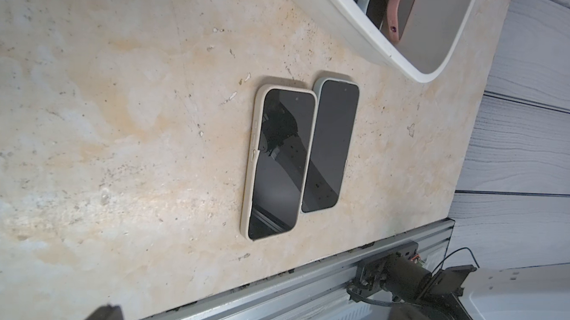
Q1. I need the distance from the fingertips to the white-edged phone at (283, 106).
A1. 20.4 centimeters

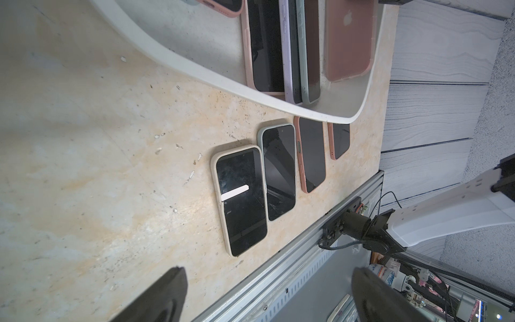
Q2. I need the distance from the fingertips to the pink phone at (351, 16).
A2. 32.2 centimeters

